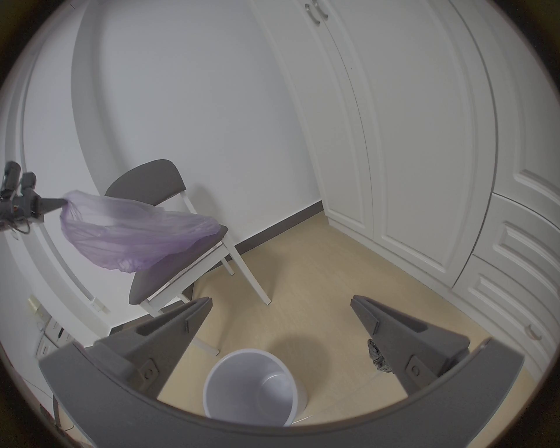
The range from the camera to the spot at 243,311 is 0.669m.
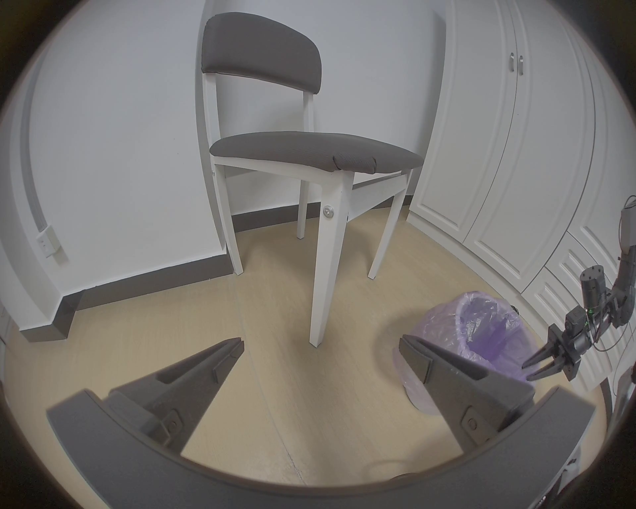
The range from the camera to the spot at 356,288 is 0.585m.
